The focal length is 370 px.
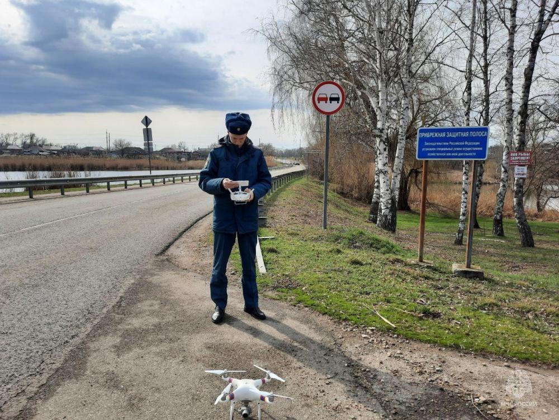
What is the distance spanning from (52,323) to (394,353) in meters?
3.47

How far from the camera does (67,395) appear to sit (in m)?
2.64

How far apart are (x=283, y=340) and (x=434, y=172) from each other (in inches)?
904

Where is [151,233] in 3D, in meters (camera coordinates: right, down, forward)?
(-3.01, 0.55, 8.61)

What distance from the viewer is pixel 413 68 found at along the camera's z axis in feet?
53.6

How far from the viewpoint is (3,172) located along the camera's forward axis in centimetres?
2961

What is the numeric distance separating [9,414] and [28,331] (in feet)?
4.48

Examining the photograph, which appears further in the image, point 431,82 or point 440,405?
point 431,82

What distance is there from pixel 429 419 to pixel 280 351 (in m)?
1.32

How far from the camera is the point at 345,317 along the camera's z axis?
13.3ft

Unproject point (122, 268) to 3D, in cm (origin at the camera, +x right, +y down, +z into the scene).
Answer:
(-249, 93, 581)

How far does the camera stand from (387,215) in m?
13.9

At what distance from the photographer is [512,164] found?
14.0 meters

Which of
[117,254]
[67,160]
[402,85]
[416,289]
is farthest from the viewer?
[67,160]

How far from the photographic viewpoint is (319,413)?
2547mm

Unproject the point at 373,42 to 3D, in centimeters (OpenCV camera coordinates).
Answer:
(327, -580, 1271)

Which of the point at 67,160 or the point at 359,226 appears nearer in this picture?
the point at 359,226

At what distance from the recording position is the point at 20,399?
2.61 m

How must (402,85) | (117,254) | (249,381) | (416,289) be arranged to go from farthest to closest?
1. (402,85)
2. (117,254)
3. (416,289)
4. (249,381)

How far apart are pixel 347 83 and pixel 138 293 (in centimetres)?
1180

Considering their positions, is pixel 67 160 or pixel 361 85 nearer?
pixel 361 85

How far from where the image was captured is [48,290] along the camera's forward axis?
4789mm

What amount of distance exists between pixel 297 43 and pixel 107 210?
29.7 ft
